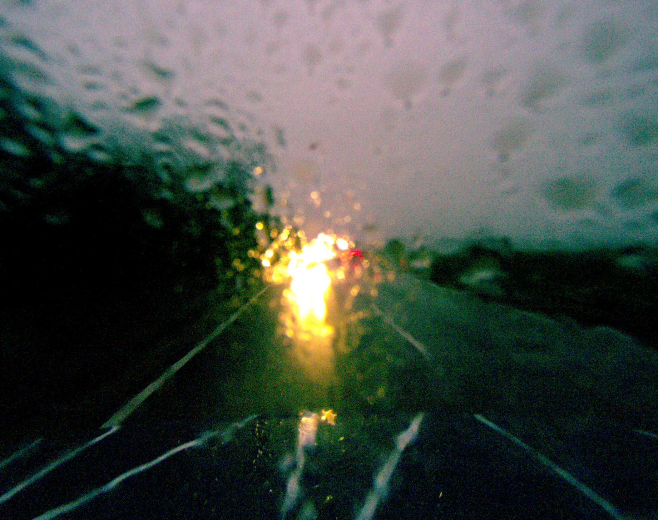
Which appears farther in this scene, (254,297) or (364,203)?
(254,297)

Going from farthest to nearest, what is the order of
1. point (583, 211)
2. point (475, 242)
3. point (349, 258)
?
point (349, 258) > point (475, 242) > point (583, 211)

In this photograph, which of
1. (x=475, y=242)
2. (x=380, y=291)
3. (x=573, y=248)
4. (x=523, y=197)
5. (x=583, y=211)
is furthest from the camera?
(x=475, y=242)

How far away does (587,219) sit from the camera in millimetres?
1980

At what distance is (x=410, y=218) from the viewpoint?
2507mm

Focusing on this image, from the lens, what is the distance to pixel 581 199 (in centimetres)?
230

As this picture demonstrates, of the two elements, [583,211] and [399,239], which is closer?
[583,211]

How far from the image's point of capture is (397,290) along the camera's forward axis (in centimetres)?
1270

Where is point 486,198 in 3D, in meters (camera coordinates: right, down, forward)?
(1.07, -0.42, 2.28)

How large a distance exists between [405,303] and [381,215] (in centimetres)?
760

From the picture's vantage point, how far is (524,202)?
8.27 feet

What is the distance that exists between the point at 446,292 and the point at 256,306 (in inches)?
280

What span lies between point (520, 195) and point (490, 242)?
18.1 metres

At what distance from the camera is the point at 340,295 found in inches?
434

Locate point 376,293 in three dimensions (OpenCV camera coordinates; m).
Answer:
(1.63, 1.18, 11.77)

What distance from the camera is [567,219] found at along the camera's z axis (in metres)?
2.16

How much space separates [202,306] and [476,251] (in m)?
14.6

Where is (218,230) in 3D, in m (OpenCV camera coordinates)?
(-10.00, -2.64, 28.44)

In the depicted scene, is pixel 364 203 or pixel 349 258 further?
pixel 349 258

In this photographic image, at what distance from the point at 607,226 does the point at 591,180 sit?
30cm

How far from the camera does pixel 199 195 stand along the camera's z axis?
18.2 metres

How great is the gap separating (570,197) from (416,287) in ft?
38.8

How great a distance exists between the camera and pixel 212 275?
2162cm
